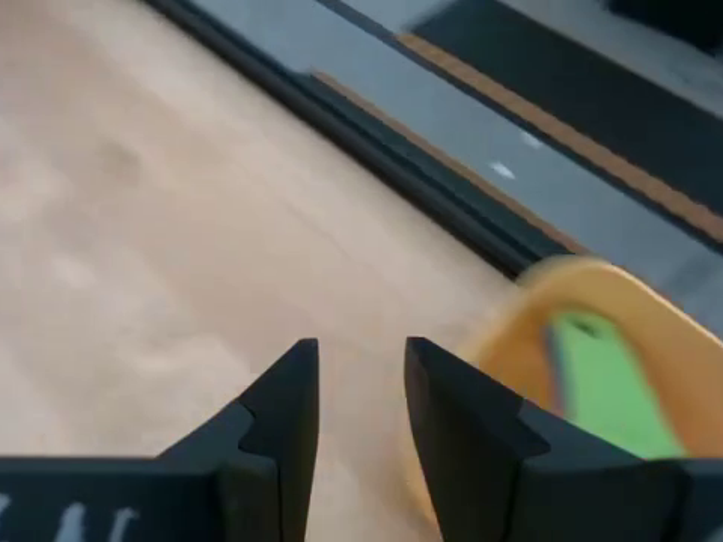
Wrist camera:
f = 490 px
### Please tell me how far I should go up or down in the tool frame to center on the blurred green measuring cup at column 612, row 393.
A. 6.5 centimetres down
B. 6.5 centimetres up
A. 6.5 centimetres down

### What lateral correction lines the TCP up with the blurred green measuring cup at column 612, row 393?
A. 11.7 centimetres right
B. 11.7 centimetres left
A. 11.7 centimetres right

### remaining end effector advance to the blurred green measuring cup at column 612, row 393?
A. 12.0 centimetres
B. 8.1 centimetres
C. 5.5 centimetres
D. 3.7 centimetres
B. 8.1 centimetres

